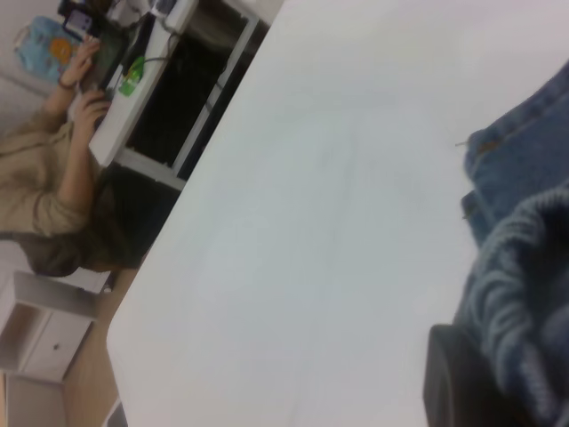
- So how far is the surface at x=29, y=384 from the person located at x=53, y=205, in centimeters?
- The vector from the surface at x=29, y=384 to the person located at x=53, y=205 has a length of 162.4 centimeters.
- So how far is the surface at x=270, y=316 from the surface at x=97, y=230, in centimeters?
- The vector from the surface at x=270, y=316 to the surface at x=97, y=230 has a length of 152.5 centimeters.
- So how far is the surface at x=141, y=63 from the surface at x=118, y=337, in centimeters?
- The vector from the surface at x=141, y=63 to the surface at x=118, y=337 has a length of 103.8 centimeters.
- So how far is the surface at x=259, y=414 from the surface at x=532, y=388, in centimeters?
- The vector from the surface at x=259, y=414 to the surface at x=532, y=388 has a length of 32.7 centimeters.
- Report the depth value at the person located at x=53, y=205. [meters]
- In this image, the depth of the person located at x=53, y=205 is roughly 1.694 meters.
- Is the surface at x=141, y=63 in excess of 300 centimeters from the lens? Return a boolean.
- False
